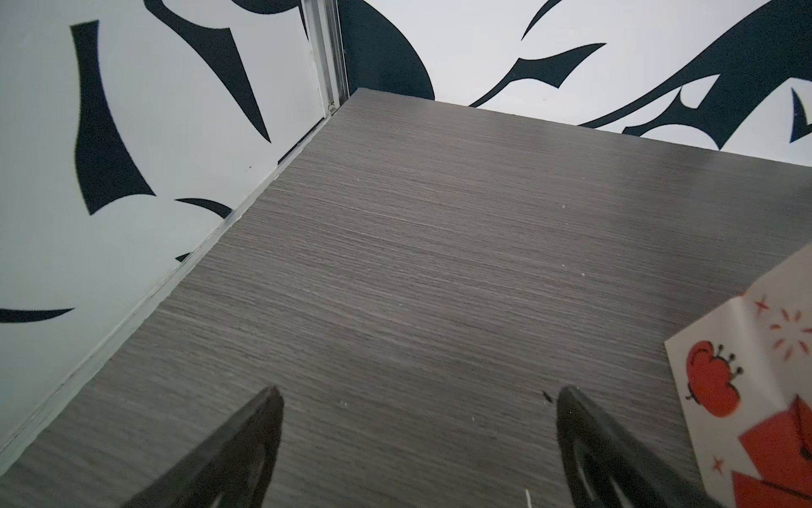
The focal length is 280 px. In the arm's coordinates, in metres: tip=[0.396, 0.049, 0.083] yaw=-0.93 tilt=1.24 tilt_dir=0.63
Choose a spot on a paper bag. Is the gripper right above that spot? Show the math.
Paper bag: at (740, 358)
Where the gripper would land: (408, 451)
Gap right in the picture ≈ 0.160 m
Gap up in the picture ≈ 0.027 m
Picture right, in the arm's axes = (cos(yaw), sin(yaw)) = (cos(-0.93), sin(-0.93)) = (0.598, -0.802)
Picture up, in the arm's axes = (-sin(yaw), cos(yaw)) = (0.802, 0.598)
Move = gap right × picture right + gap up × picture up = 0.160 × (0.598, -0.802) + 0.027 × (0.802, 0.598) = (0.117, -0.112) m
Goal = tip + move = (0.396, 0.049) + (0.117, -0.112) = (0.513, -0.063) m
Distance to move = √(0.117² + (-0.112)²) = 0.162 m
Lined up (within 0.02 m)? 0.162 ≥ 0.02, so no
